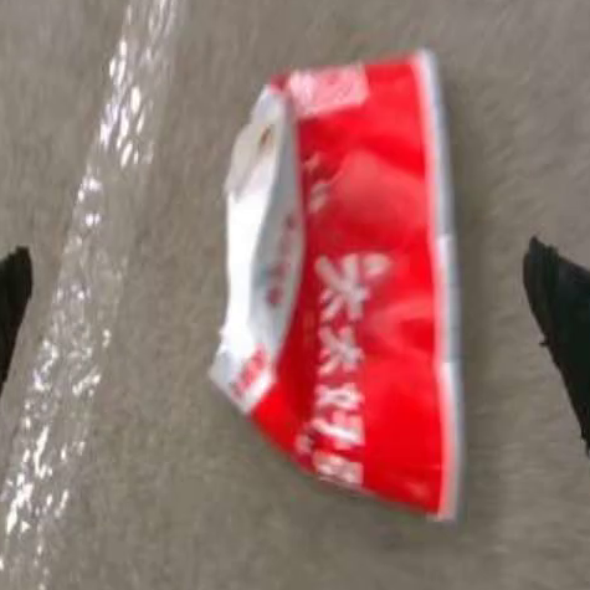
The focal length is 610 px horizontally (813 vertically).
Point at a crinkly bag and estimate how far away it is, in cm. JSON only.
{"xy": [337, 355], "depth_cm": 25.9}
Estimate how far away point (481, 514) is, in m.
0.257
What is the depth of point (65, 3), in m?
0.377
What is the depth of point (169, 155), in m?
0.334
